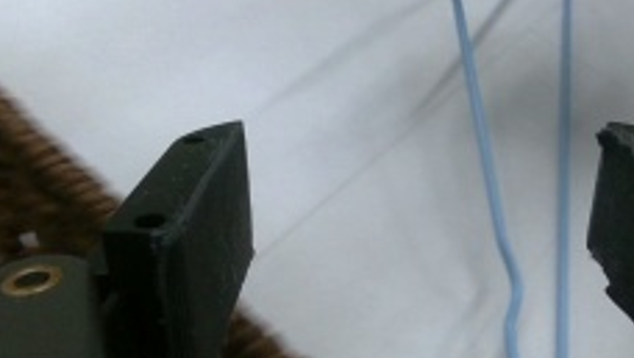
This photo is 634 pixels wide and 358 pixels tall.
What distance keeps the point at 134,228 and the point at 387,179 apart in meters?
0.221

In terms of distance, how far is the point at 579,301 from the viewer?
10.01 inches

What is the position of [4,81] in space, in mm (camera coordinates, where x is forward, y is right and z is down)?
(315, -151, -47)

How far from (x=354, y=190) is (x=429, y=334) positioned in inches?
3.10

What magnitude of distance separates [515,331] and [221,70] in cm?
20.0

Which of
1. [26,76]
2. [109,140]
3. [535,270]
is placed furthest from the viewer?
[26,76]

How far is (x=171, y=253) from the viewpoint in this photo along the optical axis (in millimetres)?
78

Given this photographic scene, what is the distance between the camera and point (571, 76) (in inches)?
13.67

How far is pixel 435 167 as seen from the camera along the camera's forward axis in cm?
29.8

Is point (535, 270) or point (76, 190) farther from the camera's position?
point (535, 270)

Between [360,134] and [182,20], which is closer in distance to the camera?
[360,134]

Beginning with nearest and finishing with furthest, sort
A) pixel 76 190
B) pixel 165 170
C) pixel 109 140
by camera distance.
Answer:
pixel 165 170, pixel 76 190, pixel 109 140

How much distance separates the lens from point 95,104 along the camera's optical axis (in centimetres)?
31.0

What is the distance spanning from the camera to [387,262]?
0.859 feet

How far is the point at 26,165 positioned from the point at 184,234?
0.290 feet

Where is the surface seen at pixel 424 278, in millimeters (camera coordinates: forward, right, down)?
(257, 47, 44)

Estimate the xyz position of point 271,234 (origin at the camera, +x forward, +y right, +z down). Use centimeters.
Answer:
(26.8, -1.9, 2.5)

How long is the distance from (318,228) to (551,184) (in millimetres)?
122

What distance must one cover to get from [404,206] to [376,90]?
7.8 cm

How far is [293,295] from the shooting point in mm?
250

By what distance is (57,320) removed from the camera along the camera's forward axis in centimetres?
7.1

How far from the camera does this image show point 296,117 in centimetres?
31.3

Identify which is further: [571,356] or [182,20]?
[182,20]
